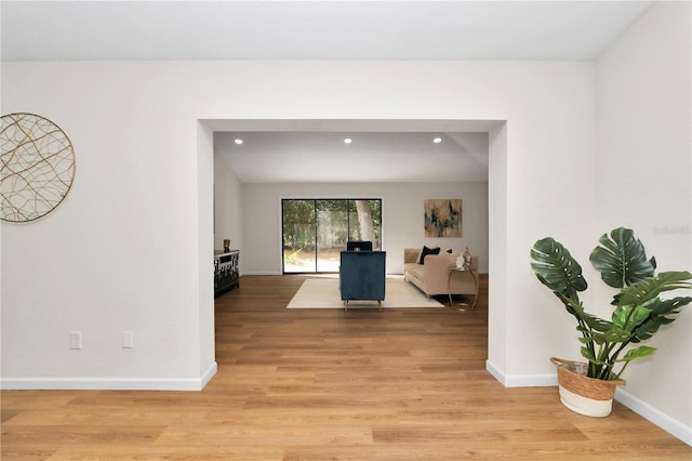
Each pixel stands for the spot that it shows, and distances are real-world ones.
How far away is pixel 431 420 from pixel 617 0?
276 cm

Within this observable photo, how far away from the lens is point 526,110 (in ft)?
8.08

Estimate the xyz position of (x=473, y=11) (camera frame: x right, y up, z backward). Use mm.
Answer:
(769, 1326, -1969)

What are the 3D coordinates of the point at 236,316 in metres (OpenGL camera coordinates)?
(-1.54, -1.20, -4.55)

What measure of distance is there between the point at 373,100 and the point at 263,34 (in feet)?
2.87

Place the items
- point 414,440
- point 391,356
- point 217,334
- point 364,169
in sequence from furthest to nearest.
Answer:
point 364,169 → point 217,334 → point 391,356 → point 414,440

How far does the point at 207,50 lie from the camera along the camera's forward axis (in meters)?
2.32

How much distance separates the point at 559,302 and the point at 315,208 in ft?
23.6

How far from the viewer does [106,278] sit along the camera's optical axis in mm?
2445

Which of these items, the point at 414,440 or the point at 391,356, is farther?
the point at 391,356

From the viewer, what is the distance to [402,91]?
246cm

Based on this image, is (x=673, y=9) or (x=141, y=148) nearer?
(x=673, y=9)

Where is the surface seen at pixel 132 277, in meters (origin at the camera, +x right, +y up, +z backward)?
(-1.61, -0.35, -2.45)

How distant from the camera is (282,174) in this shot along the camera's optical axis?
8.42 m

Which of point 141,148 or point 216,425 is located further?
point 141,148

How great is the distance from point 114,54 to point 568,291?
3544mm

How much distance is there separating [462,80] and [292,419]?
2658 millimetres

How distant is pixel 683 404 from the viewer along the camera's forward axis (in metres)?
1.82

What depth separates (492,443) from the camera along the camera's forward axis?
182cm

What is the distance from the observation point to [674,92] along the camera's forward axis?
186 cm

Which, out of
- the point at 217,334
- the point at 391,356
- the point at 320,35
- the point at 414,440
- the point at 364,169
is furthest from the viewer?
the point at 364,169

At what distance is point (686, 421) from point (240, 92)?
347 cm

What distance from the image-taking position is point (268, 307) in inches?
199
